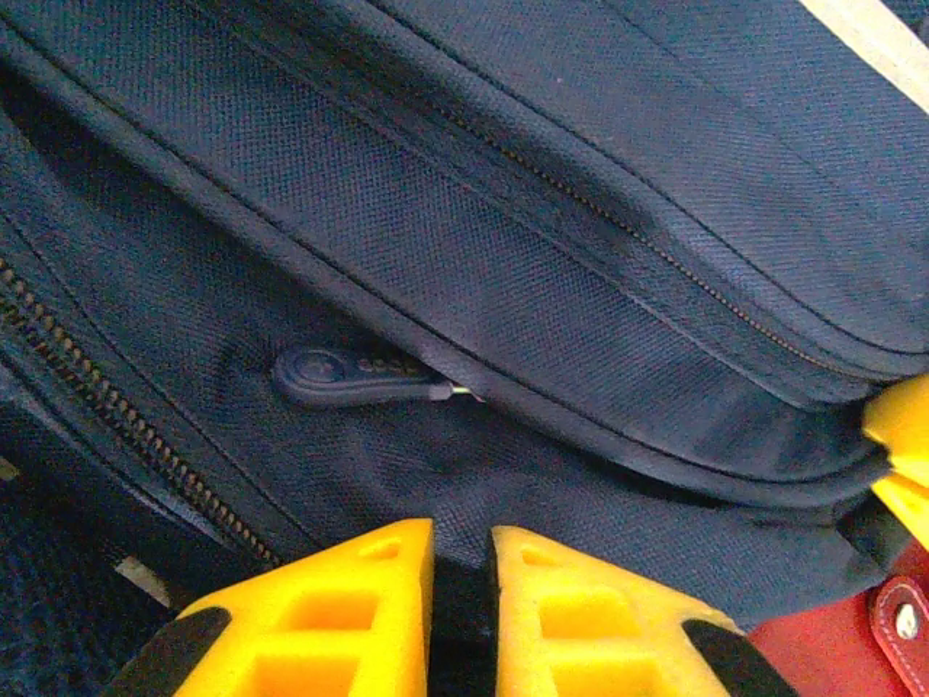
What lateral offset do the fingertips have to make up to be aligned with the red pouch at 886,639?

5 inches to the right

Moving forward 3 inches along where it's aimed, does the hand stay short of the red pouch at 886,639? (Y/N)

N

In the gripper's frame of reference, is the red pouch at 886,639 up or down from the jaws' axis, and how much?

3 inches down

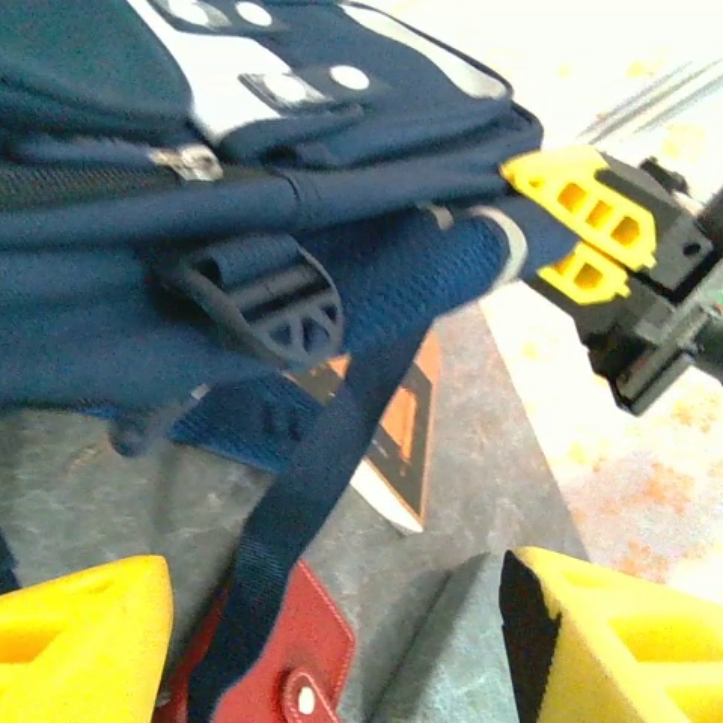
Moving forward 2.3 inches along where it's aimed, does the hand stay short of the dark strap at 291,527? (Y/N)

Y

In the gripper's frame of reference, is the red wallet at 298,671 up or down from the jaws' axis, and how much?

6 inches down

